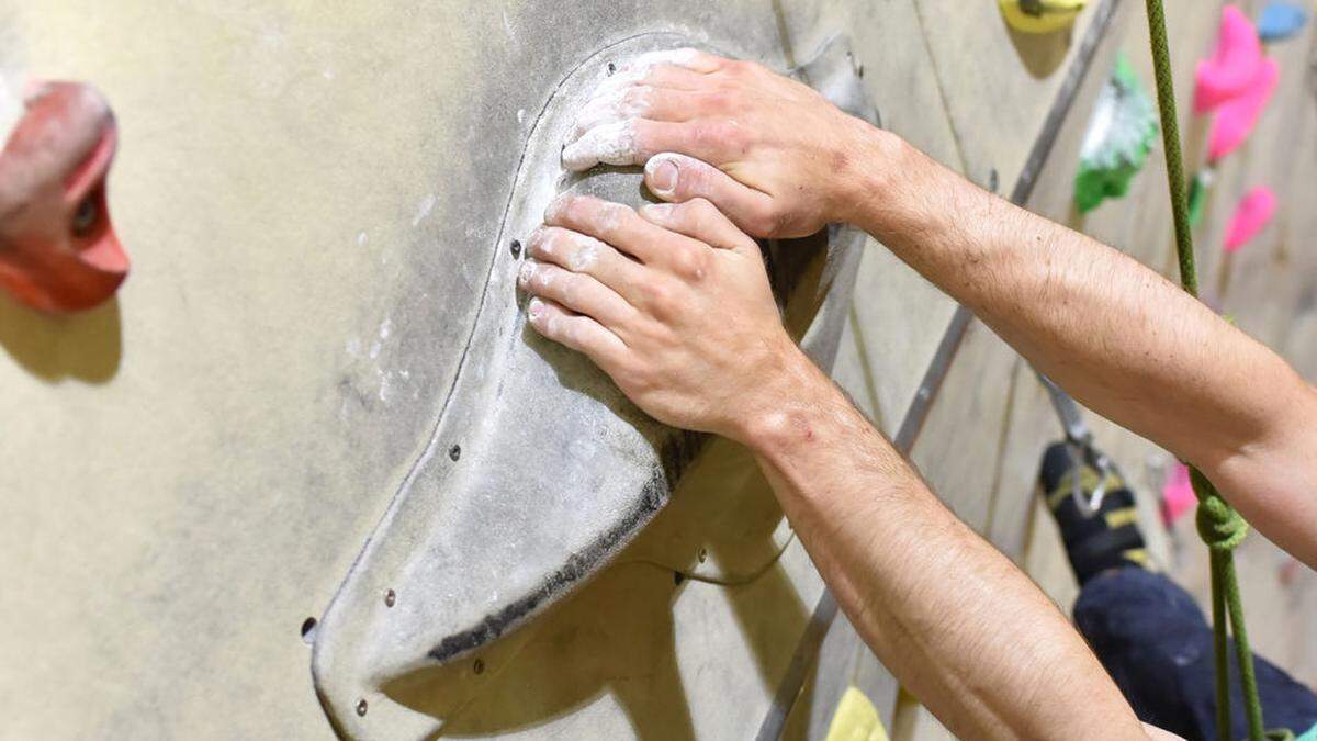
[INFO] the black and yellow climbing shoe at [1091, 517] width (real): 0.10 m
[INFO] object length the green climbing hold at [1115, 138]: 0.17 m
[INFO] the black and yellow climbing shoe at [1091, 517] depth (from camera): 2.37 m
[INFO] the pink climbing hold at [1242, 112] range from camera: 2.75 m
